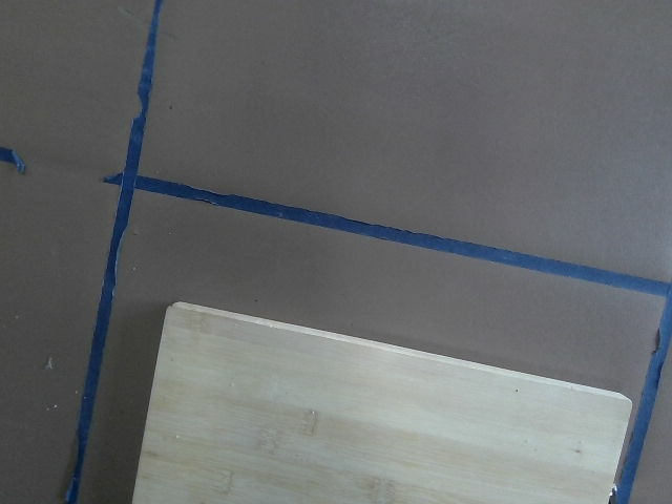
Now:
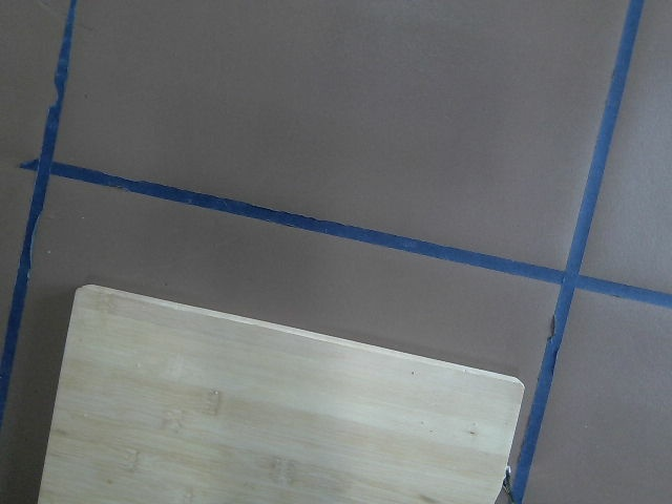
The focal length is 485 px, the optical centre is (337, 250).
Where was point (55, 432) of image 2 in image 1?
[146, 453]
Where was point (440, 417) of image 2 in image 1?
[545, 435]
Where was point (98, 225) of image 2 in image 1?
[185, 240]
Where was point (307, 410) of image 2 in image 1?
[406, 429]
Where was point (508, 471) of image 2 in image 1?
[614, 490]
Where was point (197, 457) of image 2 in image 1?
[294, 478]
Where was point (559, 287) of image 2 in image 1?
[663, 299]
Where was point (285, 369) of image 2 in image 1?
[383, 387]
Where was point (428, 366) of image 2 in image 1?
[533, 384]
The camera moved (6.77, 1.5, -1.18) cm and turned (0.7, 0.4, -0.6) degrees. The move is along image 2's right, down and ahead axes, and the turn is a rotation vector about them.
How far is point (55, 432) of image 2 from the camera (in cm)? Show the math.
Same point in image 1: (146, 453)
Lens distortion: small
Without the rotation = (146, 453) rotated by (-0.7, -0.4, 0.6) degrees = (139, 459)
Disparity in x = 139 - 55 = 84 px
Pixels from centre = 139 - 337 = -198 px
Depth = (focal length · move right - pixels from centre · move ahead) / disparity = (485 · 6.77 - (-198) · (-1.18)) / 84 = (3283.45 - 233.64) / 84 = 3049.81 / 84 = 36.3 cm
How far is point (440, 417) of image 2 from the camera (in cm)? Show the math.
Same point in image 1: (545, 435)
Lens distortion: small
Without the rotation = (545, 435) rotated by (-0.7, -0.4, 0.6) degrees = (540, 443)
Disparity in x = 540 - 440 = 100 px
Pixels from centre = 540 - 337 = 203 px
Depth = (focal length · move right - pixels from centre · move ahead) / disparity = (485 · 6.77 - 203 · (-1.18)) / 100 = (3283.45 - (-239.54)) / 100 = 3522.99 / 100 = 35.2 cm
